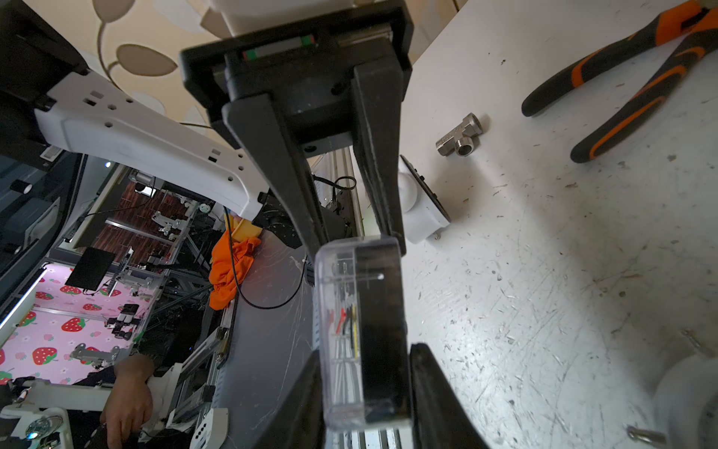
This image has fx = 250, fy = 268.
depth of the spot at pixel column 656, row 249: 6.0 inches
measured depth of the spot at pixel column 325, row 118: 5.1 inches
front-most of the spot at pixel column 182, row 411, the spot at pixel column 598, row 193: the spot at pixel column 598, row 193
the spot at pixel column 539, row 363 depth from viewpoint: 6.8 inches
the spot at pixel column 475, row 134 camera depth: 11.3 inches
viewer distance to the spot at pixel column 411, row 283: 10.9 inches
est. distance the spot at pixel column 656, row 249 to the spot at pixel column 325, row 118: 8.3 inches
